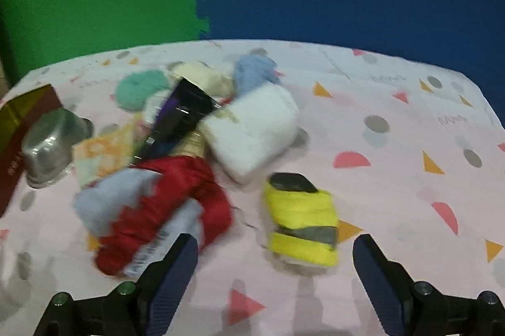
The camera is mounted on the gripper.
Prompt: Which vertical edge of the picture, left or right, is nearest to the teal fluffy scrunchie?
Response: left

Prompt: Would panning the wrist camera slightly right bring the teal fluffy scrunchie nearer the image centre?
Response: no

